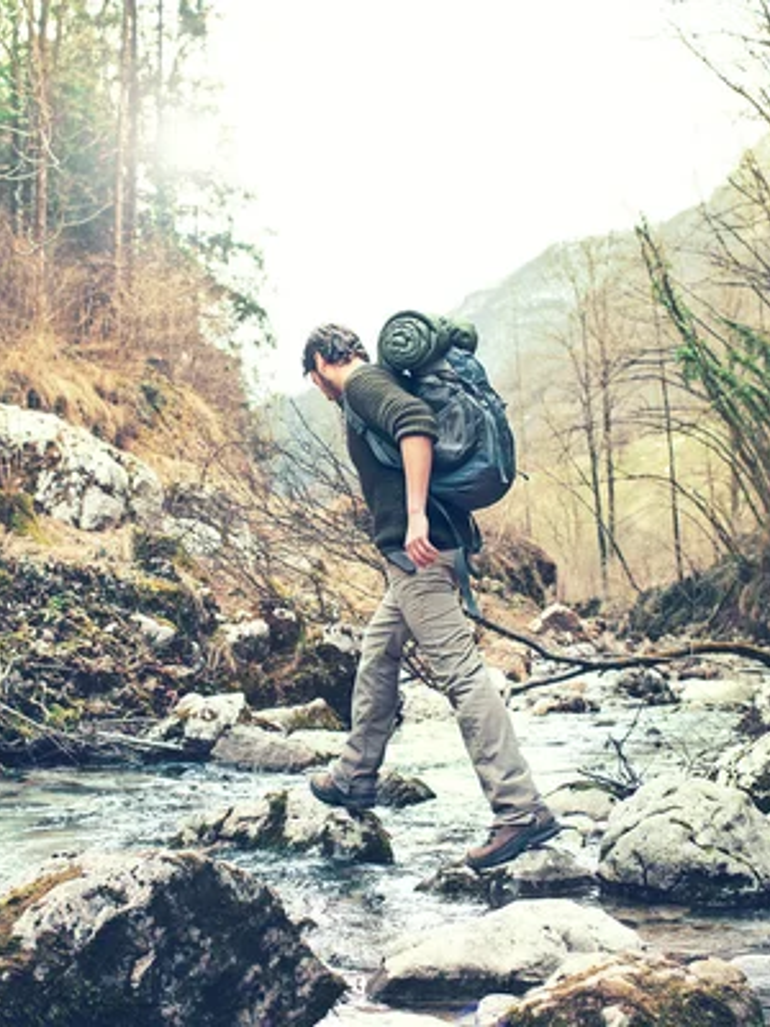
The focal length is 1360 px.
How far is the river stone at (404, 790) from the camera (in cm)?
762.9
